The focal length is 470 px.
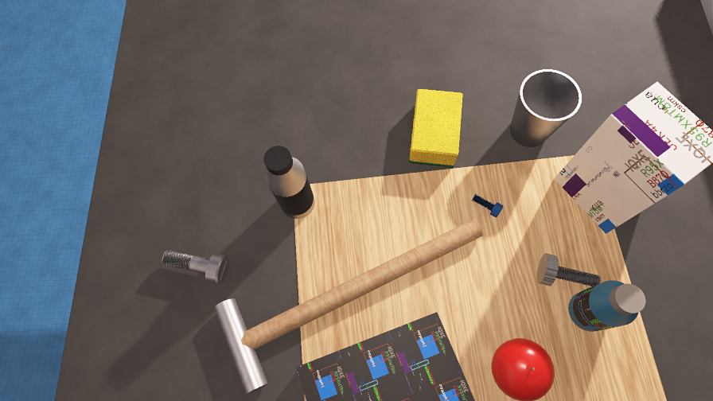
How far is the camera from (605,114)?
26.59 inches

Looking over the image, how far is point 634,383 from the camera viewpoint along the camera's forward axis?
0.551 meters

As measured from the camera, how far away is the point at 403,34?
2.425ft

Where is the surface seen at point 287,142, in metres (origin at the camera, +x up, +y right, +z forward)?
(0.084, -0.099, 0.682)

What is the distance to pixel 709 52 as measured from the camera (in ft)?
2.310

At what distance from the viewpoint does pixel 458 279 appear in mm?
601

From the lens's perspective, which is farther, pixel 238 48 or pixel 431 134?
pixel 238 48

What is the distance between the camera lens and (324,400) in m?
0.530

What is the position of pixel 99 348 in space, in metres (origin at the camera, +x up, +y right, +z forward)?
(-0.186, -0.321, 0.592)

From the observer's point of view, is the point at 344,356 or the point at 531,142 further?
the point at 531,142

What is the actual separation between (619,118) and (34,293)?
5.017ft

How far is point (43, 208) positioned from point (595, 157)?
1.542 m

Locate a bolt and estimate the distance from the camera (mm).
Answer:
[200, 264], 595 mm

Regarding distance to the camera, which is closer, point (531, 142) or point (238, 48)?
point (531, 142)

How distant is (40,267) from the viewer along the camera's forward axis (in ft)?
4.570

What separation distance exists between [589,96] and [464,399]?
461 millimetres

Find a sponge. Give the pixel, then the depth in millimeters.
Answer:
(436, 128), 634 millimeters

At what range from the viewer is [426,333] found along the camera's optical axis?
0.551 metres

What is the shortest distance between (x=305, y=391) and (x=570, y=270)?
1.133 feet
